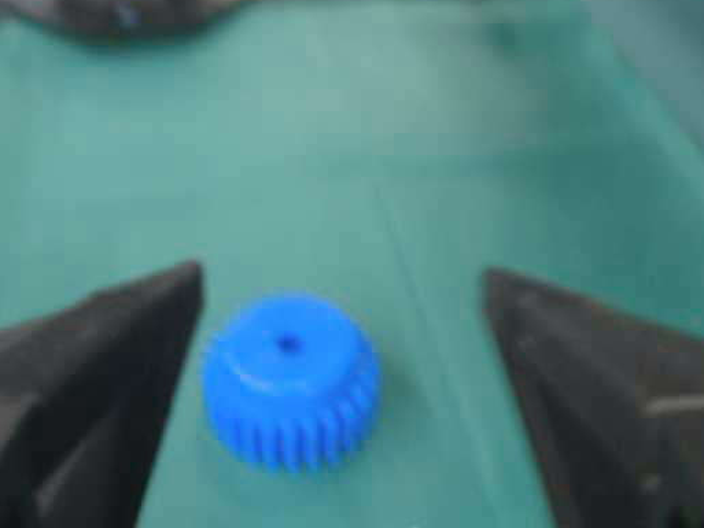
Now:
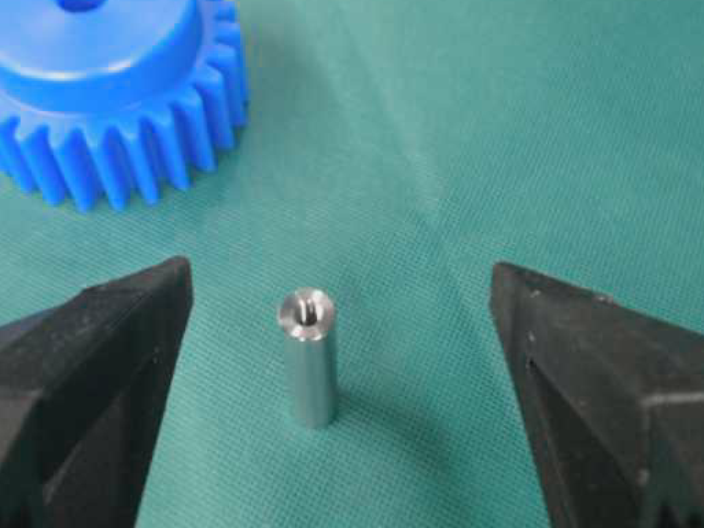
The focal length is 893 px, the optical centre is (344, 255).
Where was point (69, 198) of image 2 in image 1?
[263, 464]
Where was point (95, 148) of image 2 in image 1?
[291, 438]
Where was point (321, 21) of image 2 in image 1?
[426, 359]
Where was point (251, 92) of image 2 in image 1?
[380, 404]
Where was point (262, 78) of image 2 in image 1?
[387, 395]
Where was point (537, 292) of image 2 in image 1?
on the gripper
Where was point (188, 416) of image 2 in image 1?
out of view
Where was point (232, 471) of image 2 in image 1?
out of view
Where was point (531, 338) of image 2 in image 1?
on the gripper
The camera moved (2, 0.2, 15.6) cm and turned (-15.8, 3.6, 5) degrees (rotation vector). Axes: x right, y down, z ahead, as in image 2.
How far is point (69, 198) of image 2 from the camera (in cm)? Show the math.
In image 1: (263, 464)
Lens distortion: small
Corrected for the turn = (263, 464) rotated by (15.8, -3.6, -5) degrees = (216, 223)
Disparity in x = 216 − 69 = 147 px
Pixels from centre = 216 − 344 = -128 px
Depth = (focal length × move right − pixels from centre × move ahead) / disparity = (893 × 2 − (-128) × 15.6) / 147 = (1786 − (-1996.8)) / 147 = 3782.8 / 147 = 25.7 cm
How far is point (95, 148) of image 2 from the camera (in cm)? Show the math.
In image 1: (291, 438)
Lens distortion: small
Corrected for the turn = (291, 438) rotated by (15.8, -3.6, -5) degrees = (241, 196)
Disparity in x = 241 − 95 = 146 px
Pixels from centre = 241 − 344 = -103 px
Depth = (focal length × move right − pixels from centre × move ahead) / disparity = (893 × 2 − (-103) × 15.6) / 146 = (1786 − (-1606.8)) / 146 = 3392.8 / 146 = 23.2 cm
